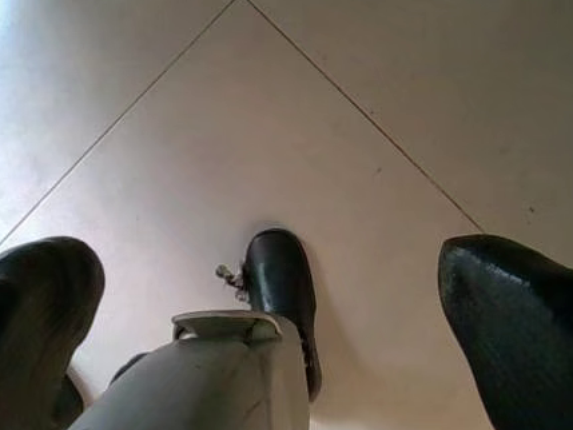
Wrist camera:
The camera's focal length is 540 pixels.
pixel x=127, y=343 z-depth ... 634 mm
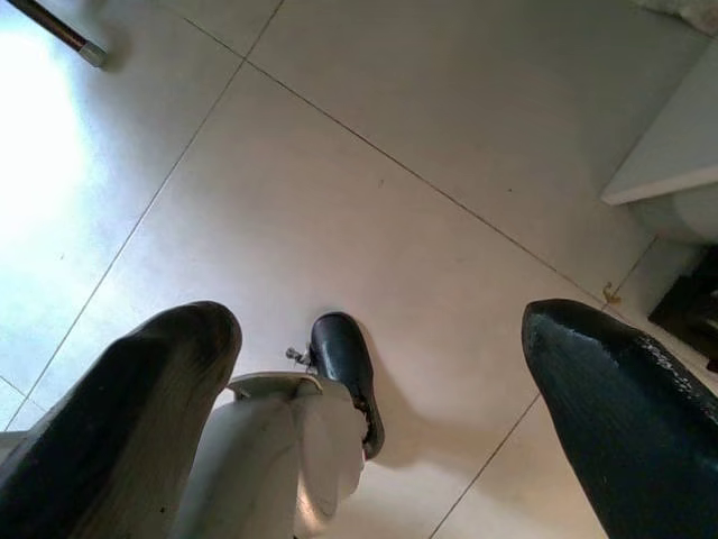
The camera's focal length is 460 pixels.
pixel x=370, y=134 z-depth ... 601 mm
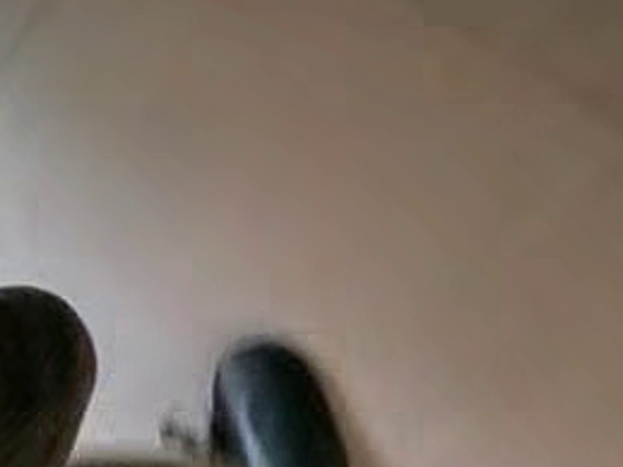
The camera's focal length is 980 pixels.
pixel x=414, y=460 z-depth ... 622 mm
